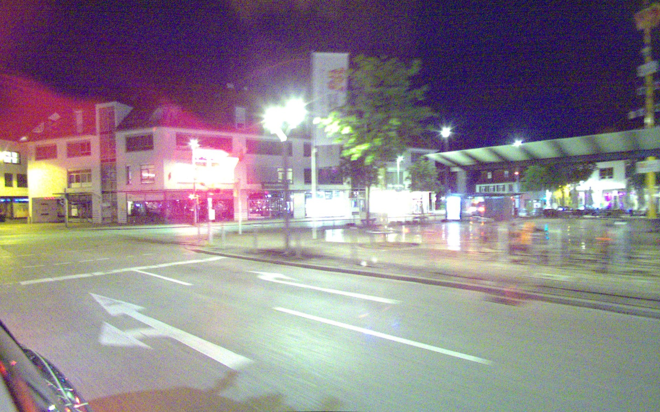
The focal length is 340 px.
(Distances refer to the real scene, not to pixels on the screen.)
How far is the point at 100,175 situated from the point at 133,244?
2753 cm

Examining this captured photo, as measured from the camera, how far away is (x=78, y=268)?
9.86m

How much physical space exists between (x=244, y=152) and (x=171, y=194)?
30.8ft

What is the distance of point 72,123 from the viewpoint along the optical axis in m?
43.1

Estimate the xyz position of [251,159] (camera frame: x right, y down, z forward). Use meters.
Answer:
(-8.76, -5.27, 41.18)

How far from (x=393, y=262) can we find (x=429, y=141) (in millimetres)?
54693

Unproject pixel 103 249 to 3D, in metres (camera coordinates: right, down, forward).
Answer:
(-10.12, 1.96, 15.69)

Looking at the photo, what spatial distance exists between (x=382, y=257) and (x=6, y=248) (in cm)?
1897

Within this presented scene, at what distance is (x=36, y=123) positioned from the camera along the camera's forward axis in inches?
2061

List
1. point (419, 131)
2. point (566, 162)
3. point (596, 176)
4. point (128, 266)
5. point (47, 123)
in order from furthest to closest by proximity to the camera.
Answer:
point (47, 123)
point (596, 176)
point (419, 131)
point (128, 266)
point (566, 162)

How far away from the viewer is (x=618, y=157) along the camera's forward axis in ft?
23.9

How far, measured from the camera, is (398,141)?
42.5 ft

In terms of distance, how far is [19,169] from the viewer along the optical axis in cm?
4828

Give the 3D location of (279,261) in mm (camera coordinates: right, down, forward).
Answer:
(-1299, 1566, 9833)

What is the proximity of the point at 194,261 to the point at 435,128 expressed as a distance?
29.1 feet

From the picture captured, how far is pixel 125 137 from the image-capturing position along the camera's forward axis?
38.2m

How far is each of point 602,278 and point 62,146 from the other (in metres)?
51.6

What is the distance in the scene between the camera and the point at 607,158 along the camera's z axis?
738cm

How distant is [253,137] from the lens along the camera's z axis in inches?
1615

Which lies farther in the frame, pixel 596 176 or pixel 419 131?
pixel 596 176

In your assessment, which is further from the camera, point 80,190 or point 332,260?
point 80,190

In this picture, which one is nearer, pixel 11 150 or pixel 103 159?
pixel 103 159

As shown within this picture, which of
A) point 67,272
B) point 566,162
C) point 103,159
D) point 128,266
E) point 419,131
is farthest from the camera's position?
point 103,159
